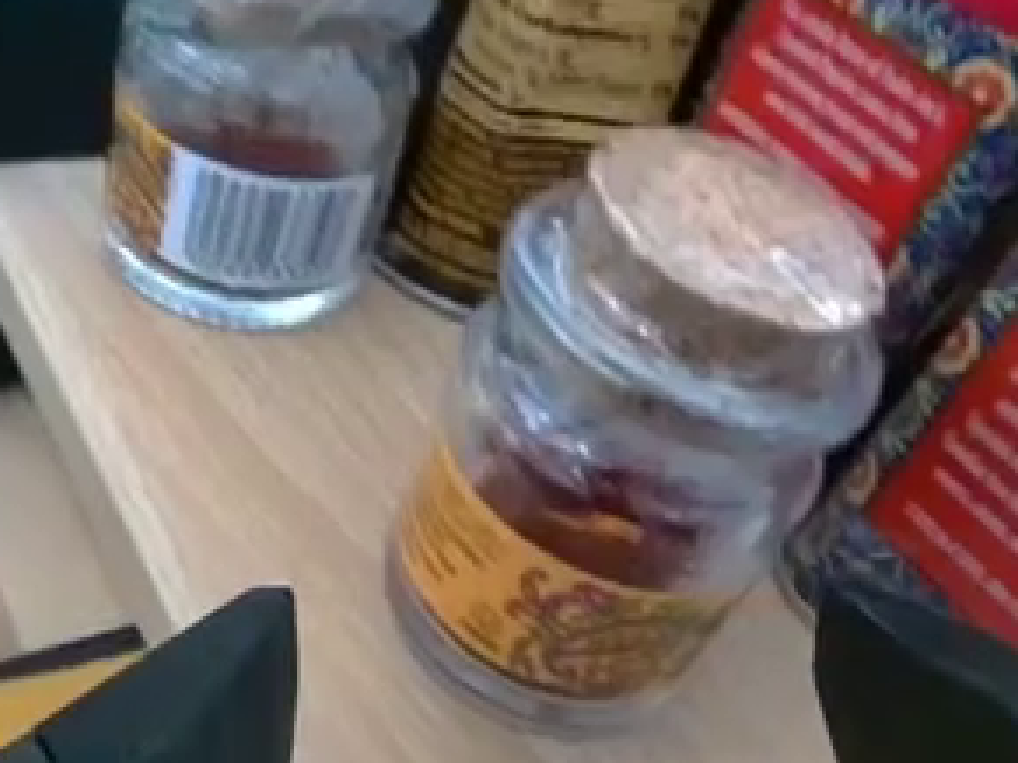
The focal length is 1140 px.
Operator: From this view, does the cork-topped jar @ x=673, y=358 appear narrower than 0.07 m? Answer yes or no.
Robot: Yes
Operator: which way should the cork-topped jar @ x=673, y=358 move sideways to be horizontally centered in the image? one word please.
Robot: left
